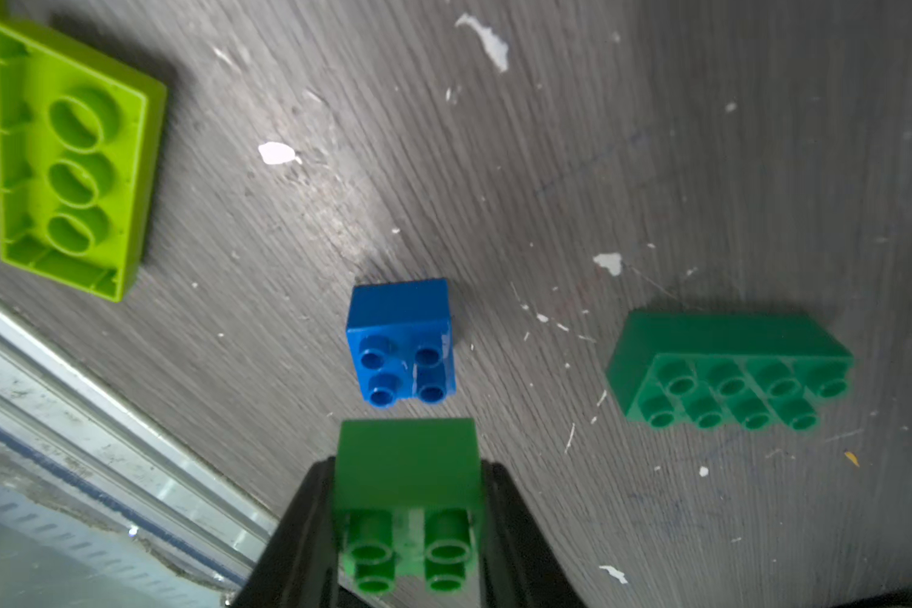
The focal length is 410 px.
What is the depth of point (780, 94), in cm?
10.3
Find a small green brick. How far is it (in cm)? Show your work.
Position in the image: (701, 370)
Edge pixels: (728, 421), (731, 314)
Apparent size = √((731 - 728)² + (421 - 314)²) = 107 px
Physical size ≈ 3.4 cm
Depth = focal length · physical size / apparent size = 410 · 3.4 / 107 = 13.0 cm
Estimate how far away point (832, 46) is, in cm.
9.7
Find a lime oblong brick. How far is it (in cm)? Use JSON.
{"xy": [75, 106], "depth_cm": 9.9}
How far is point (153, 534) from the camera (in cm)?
22.4
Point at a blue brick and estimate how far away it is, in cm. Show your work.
Position in the image: (398, 329)
Edge pixels: (350, 348), (451, 340)
Apparent size = √((451 - 350)² + (348 - 340)²) = 101 px
Physical size ≈ 3.1 cm
Depth = focal length · physical size / apparent size = 410 · 3.1 / 101 = 12.6 cm
